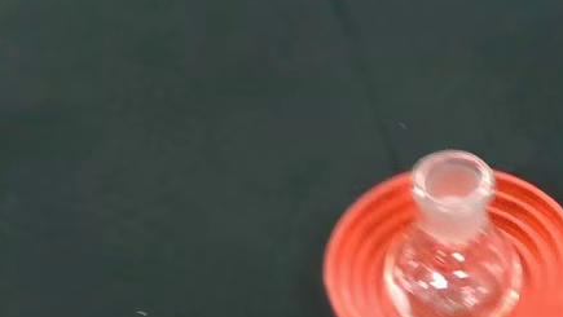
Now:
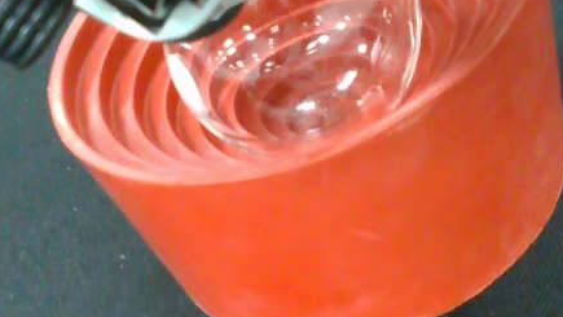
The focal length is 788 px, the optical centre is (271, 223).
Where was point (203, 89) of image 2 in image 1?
[404, 297]
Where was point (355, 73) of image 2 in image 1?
[479, 308]
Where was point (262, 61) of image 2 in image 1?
[436, 291]
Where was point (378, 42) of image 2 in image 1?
[494, 298]
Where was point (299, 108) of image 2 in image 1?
out of view
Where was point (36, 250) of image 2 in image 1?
out of view
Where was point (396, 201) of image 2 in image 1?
out of view
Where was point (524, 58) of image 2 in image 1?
out of view
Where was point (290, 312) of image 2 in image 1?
out of view
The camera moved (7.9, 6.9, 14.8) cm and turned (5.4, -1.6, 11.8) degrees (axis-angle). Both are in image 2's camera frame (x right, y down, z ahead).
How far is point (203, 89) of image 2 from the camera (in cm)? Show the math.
Same point in image 1: (404, 297)
Lens distortion: small
With the camera's turn undone = (404, 297) rotated by (-5.4, 1.6, -11.8) degrees = (449, 341)
Disparity in y = 341 - 89 = 252 px
Pixels from centre = 341 - 223 = 118 px
Depth = (focal length * move down - pixels from centre * move ahead) / disparity = (788 * 6.9 - 118 * 14.8) / 252 = (5437.2 - 1746.4) / 252 = 3690.8 / 252 = 14.6 cm
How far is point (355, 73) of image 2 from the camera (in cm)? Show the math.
Same point in image 1: (479, 308)
Lens distortion: small
With the camera's turn undone = (479, 308) rotated by (-5.4, 1.6, -11.8) degrees = (526, 337)
Disparity in y = 337 - 73 = 264 px
Pixels from centre = 337 - 223 = 114 px
Depth = (focal length * move down - pixels from centre * move ahead) / disparity = (788 * 6.9 - 114 * 14.8) / 264 = (5437.2 - 1687.2) / 264 = 3750 / 264 = 14.2 cm
